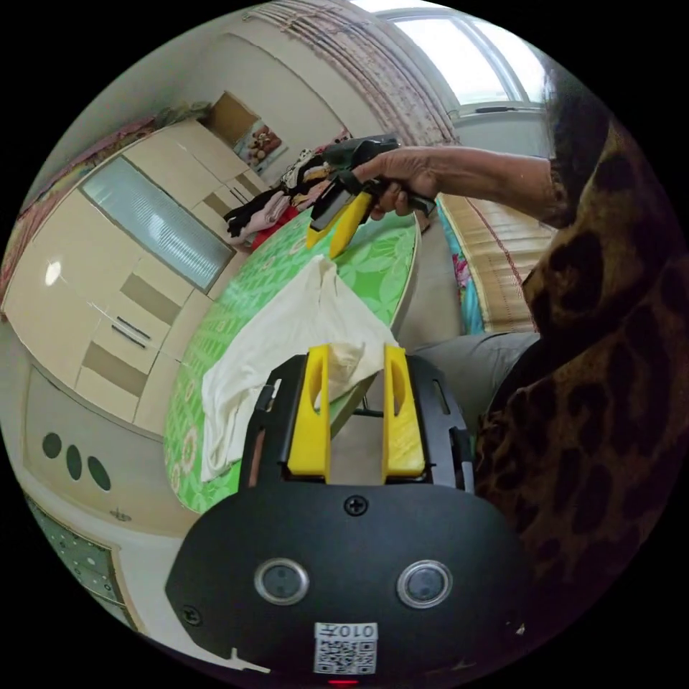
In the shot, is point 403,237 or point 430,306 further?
point 430,306

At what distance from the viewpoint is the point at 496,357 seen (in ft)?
1.145

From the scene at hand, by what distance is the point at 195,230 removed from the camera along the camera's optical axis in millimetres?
1073

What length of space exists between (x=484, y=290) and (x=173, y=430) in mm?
1112

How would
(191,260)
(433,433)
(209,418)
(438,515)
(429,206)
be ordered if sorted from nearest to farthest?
(438,515) → (433,433) → (429,206) → (209,418) → (191,260)

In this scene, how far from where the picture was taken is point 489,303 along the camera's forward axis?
1.653ft

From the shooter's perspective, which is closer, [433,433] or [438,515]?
[438,515]

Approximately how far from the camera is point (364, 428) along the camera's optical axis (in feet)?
3.539

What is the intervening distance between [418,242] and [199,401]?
1.951 ft

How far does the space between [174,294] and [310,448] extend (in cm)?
148.0

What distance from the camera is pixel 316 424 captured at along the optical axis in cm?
7.6

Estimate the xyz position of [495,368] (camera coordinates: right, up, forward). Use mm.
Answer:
(301, -35, 340)

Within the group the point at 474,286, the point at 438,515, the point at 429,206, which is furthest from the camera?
the point at 474,286

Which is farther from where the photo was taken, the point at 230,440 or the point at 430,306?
the point at 430,306

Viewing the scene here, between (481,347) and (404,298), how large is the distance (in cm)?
28.5

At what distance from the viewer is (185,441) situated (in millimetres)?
394

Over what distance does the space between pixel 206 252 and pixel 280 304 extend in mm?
1366

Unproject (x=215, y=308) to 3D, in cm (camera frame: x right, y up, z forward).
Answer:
(-63.4, 20.4, 84.6)

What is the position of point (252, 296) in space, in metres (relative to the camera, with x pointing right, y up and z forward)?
(-0.278, 0.160, 0.545)

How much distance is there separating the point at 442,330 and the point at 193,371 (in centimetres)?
128.3

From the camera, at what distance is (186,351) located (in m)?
0.856

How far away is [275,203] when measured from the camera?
4.041 feet

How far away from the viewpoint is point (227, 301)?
737 mm
